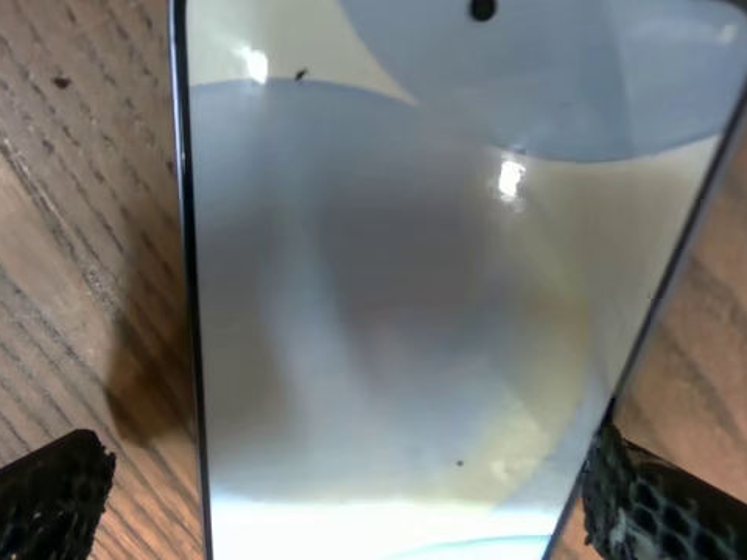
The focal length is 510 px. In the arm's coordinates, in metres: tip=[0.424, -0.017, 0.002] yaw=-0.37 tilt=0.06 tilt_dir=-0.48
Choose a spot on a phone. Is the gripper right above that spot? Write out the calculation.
Phone: at (453, 154)
Spot straight below the gripper: (347, 459)
Offset right in the image ≈ 0.015 m
Offset up in the image ≈ 0.057 m
Image right, in the arm's axes = (cos(yaw), sin(yaw)) = (cos(-0.37), sin(-0.37)) = (0.932, -0.362)
Image up, in the arm's axes = (-sin(yaw), cos(yaw)) = (0.362, 0.932)
Move = offset right × image right + offset up × image up = 0.015 × (0.932, -0.362) + 0.057 × (0.362, 0.932) = (0.035, 0.048) m
Target = tip + move = (0.424, -0.017) + (0.035, 0.048) = (0.459, 0.031) m
Distance to move = √(0.035² + 0.048²) = 0.059 m
Lined up (within 0.02 m)? 0.059 ≥ 0.02, so no
